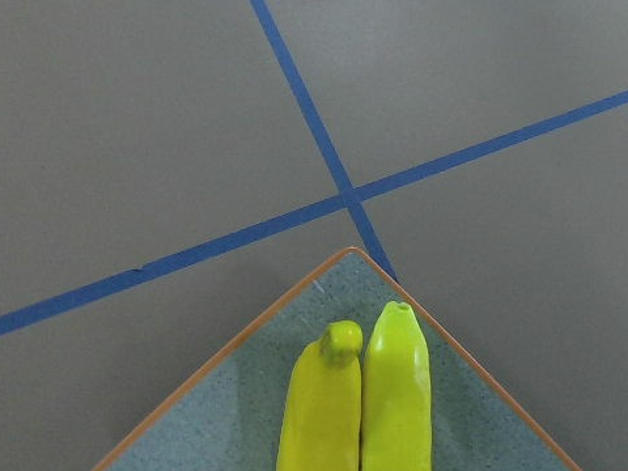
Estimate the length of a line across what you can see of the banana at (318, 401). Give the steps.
Actual size ≈ 3.4 cm
Opposite edges: (287, 400), (361, 403)
Apparent size = √((361 - 287)² + (403 - 400)²) = 74 px
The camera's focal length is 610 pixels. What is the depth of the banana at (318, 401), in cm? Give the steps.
Depth = focal length × actual size / apparent size = 610 × 3.4 / 74 = 28.0 cm
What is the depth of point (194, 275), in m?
0.355
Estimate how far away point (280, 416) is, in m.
0.294
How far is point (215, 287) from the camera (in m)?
0.355
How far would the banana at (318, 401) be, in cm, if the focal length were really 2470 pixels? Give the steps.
Depth = focal length × actual size / apparent size = 2470 × 3.4 / 74 = 113.5 cm
